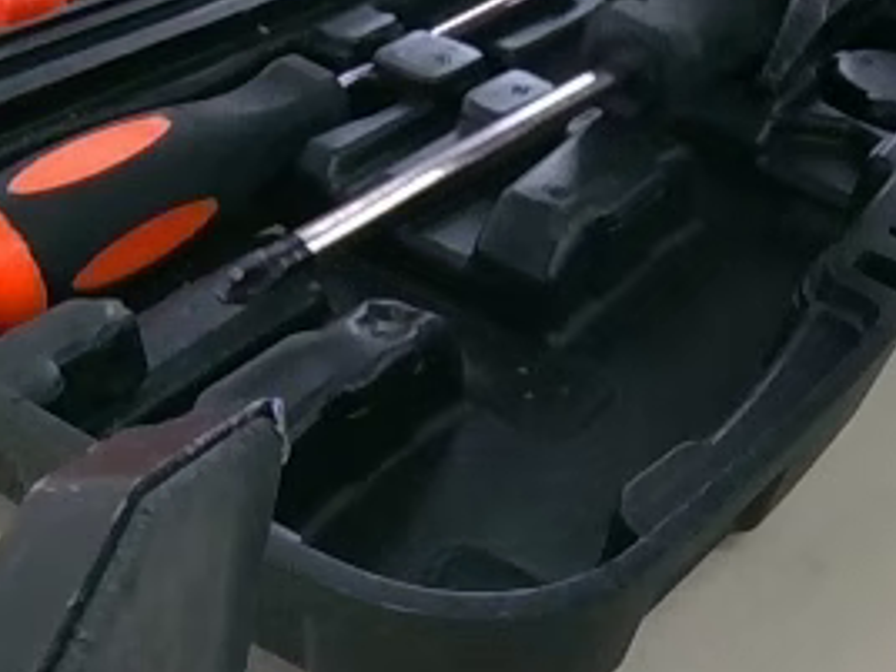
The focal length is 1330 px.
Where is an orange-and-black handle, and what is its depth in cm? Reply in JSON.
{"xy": [125, 192], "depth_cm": 19.7}
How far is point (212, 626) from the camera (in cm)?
8.6
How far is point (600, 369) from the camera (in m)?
0.209
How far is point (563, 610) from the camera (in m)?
0.143
